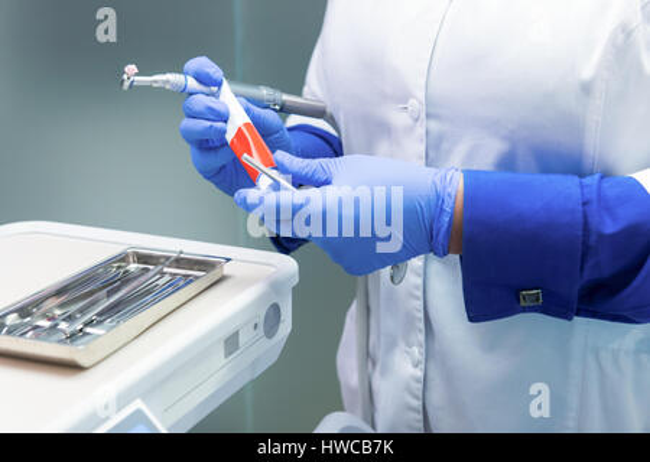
Now find how far the dental drill seen at (239,116) is from the metal dental instrument seen at (239,88).
A) 13 cm
B) 7 cm
C) 4 cm
D) 2 cm
B
Tell me how far into the scene the blue latex glove seen at (367,215) sits, measured from the camera.
A) 80 cm
B) 23 cm
C) 53 cm
D) 35 cm
A
From this vantage point, how far off is the glove cuff seen at (444,208)?
A) 80 cm
B) 20 cm
C) 32 cm
D) 51 cm
A
Estimate depth: the metal dental instrument seen at (239,88).
A) 90 cm
B) 50 cm
A
What's the as-the-crow-flies distance from the glove cuff seen at (444,208) to the blue latex glove seen at (367,215)?
A) 16 cm
B) 10 cm
C) 6 cm
C
Pixel (643,124) to pixel (220,285), how far?
A) 18 cm
B) 36 cm
C) 73 cm
B
depth of pixel (109,87) relative to the dental drill seen at (239,116), how much more
A) 22 cm
B) 12 cm
A
